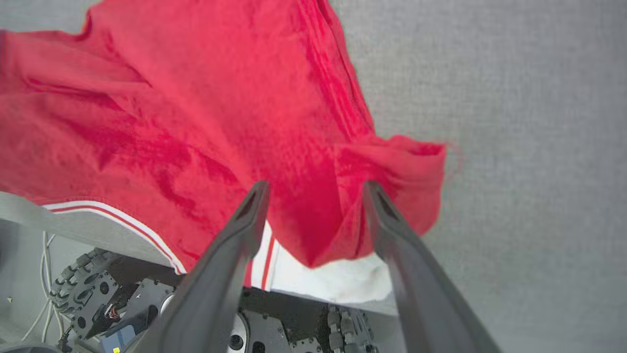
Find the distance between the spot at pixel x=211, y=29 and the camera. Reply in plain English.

Estimated at 18.3 centimeters.

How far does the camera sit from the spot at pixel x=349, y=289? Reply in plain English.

Its depth is about 17.2 centimeters.

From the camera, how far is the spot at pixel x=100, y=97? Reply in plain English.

Looks like 20.3 centimeters.

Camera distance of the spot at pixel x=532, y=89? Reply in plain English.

The spot at pixel x=532, y=89 sits about 15.2 centimeters away.

